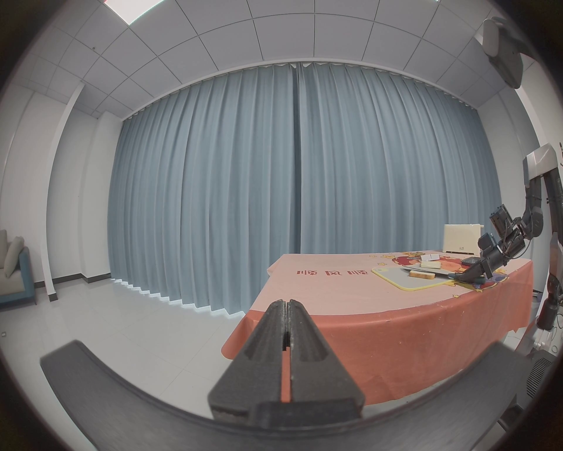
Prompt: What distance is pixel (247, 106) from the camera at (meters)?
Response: 1.341m.

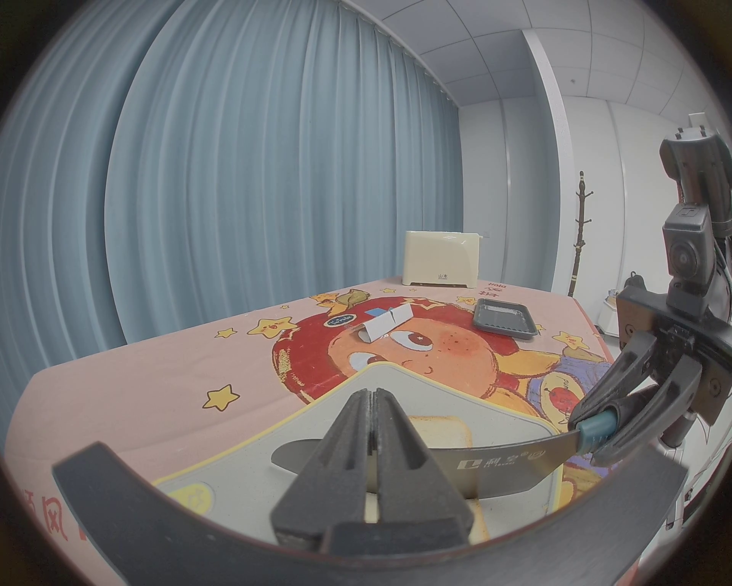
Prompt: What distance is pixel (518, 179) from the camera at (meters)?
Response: 1.946m.

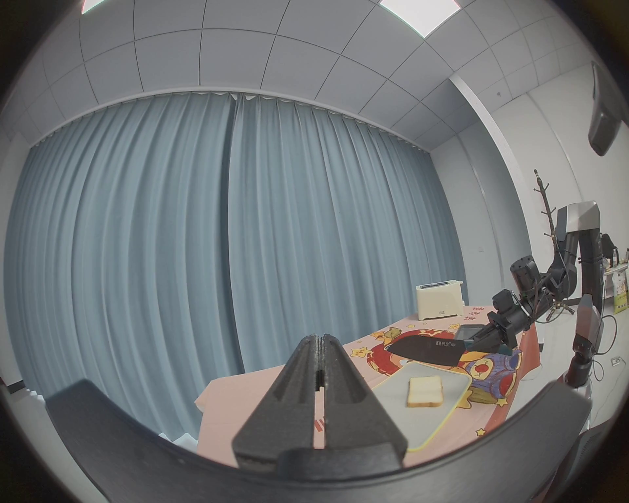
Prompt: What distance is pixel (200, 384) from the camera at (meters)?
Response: 0.733m.

